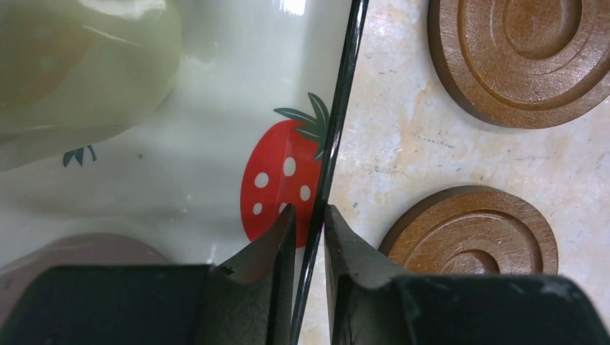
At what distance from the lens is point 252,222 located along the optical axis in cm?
15.8

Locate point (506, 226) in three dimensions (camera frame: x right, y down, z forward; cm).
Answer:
(10.9, 3.0, 17.1)

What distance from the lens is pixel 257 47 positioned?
140mm

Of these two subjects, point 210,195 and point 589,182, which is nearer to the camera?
point 210,195

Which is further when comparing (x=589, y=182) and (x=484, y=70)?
(x=589, y=182)

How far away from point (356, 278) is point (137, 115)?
125 millimetres

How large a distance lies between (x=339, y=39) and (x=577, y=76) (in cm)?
12.5

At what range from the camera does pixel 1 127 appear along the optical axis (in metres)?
0.131

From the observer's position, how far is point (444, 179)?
0.560 feet

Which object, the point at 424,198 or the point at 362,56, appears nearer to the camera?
the point at 362,56

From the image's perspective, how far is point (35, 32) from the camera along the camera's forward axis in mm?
119

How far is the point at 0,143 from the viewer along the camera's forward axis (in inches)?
5.32

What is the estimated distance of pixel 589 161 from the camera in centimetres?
18.0

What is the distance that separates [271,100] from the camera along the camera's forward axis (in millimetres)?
146

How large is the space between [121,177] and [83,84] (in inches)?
1.69

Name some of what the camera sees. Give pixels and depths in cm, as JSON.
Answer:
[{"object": "white strawberry-print tray", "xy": [216, 144], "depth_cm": 14.7}, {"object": "light green cup", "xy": [72, 65], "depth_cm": 12.4}]

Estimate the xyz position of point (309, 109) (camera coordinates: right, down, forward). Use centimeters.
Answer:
(0.0, -3.0, 14.8)
